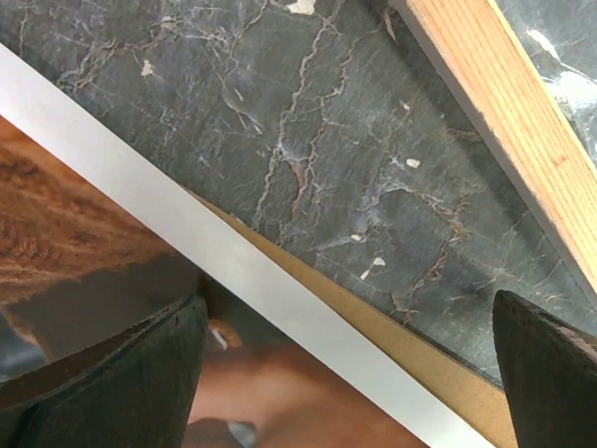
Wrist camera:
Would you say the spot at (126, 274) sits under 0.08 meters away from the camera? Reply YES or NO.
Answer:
NO.
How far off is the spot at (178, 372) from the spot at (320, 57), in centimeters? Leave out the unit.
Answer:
8.9
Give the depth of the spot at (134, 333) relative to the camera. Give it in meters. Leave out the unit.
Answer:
0.113
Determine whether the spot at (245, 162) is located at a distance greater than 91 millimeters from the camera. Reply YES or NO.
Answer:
YES.
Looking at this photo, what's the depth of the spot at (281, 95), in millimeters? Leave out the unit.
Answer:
138
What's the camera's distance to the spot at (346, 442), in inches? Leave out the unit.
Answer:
6.5
